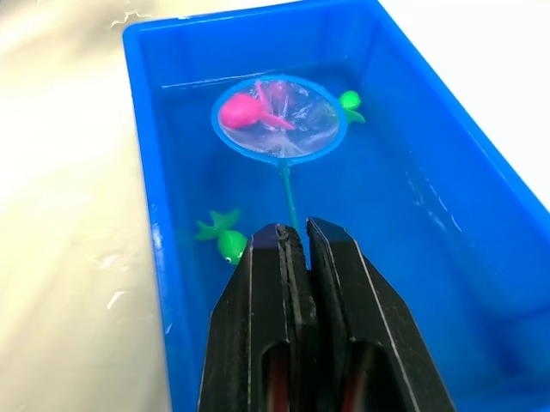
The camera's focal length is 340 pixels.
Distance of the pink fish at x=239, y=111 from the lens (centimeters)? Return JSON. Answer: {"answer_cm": 19.3}
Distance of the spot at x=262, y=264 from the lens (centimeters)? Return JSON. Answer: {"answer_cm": 6.9}
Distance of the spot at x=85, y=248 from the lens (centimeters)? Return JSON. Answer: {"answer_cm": 23.3}
